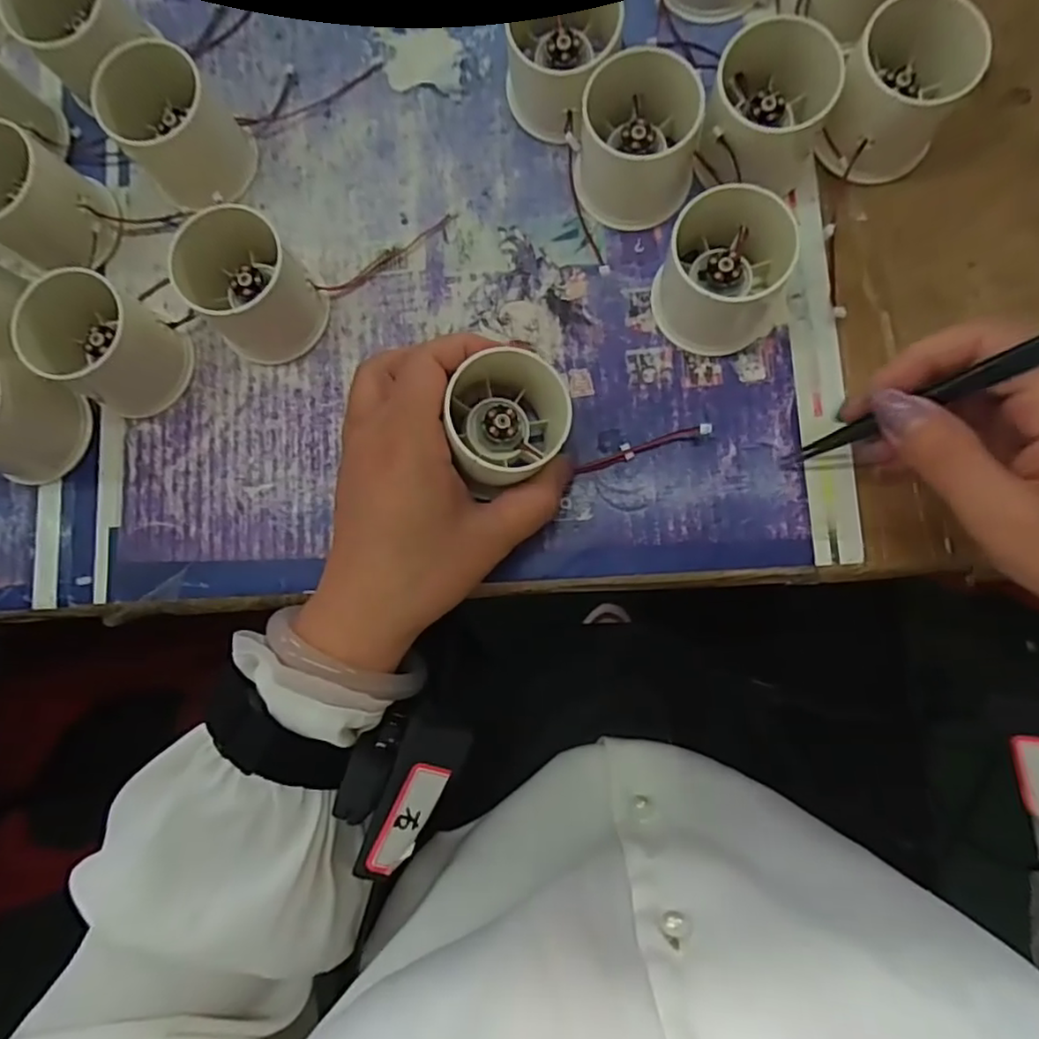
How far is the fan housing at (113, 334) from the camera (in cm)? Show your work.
Edge pixels: (23, 292), (176, 401)
Actual span ≈ 8.9 cm
Span in the image = √((176 - 23)² + (401 - 292)²) = 188 px
Focal length ≈ 640 px
Depth = focal length · actual span / span in the image = 640 · 8.9 / 188 = 30.3 cm
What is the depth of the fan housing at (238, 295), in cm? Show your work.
Edge pixels: (192, 215), (301, 357)
Actual span ≈ 8.4 cm
Span in the image = √((301 - 192)² + (357 - 215)²) = 179 px
Depth = focal length · actual span / span in the image = 640 · 8.4 / 179 = 30.0 cm
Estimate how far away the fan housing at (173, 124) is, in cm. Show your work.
Edge pixels: (117, 47), (236, 201)
Actual span ≈ 9.3 cm
Span in the image = √((236 - 117)² + (201 - 47)²) = 195 px
Depth = focal length · actual span / span in the image = 640 · 9.3 / 195 = 30.5 cm
